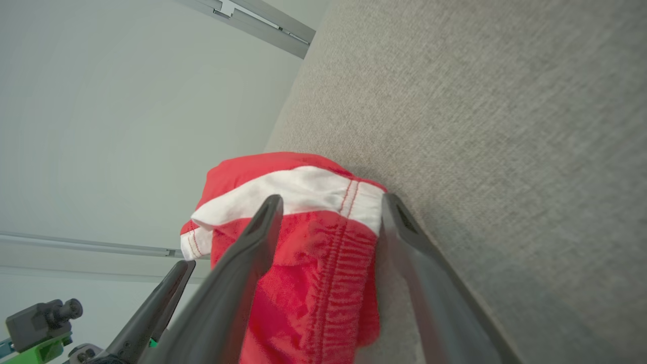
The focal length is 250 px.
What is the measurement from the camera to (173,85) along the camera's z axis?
609 millimetres

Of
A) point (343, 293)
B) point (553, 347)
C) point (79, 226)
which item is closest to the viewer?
point (553, 347)

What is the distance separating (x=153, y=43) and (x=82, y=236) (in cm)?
79.1

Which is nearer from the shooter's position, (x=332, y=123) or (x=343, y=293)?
(x=343, y=293)

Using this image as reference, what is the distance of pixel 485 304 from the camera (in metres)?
0.081

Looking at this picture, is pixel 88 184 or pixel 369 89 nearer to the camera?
pixel 369 89

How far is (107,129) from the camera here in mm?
651

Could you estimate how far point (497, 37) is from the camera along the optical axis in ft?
0.298

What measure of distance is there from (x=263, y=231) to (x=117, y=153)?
855 millimetres

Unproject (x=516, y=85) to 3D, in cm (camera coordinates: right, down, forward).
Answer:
(6.7, -3.3, 8.3)

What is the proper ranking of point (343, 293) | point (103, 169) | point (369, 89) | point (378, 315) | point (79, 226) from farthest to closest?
point (79, 226) → point (103, 169) → point (369, 89) → point (378, 315) → point (343, 293)

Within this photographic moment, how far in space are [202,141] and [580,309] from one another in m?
0.813

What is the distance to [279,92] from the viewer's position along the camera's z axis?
677 millimetres

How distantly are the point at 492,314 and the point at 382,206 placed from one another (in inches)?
2.01

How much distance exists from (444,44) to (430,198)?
0.071m

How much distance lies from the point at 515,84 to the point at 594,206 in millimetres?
46

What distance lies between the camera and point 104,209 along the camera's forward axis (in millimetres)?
832

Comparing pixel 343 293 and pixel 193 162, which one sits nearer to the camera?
pixel 343 293

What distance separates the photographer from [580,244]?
64mm

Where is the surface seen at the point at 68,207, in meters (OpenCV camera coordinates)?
(-0.827, 0.085, 0.780)

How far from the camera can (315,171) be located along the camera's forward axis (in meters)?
0.116

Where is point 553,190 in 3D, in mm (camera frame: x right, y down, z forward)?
(68, 3, 71)

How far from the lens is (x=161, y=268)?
99.8 cm
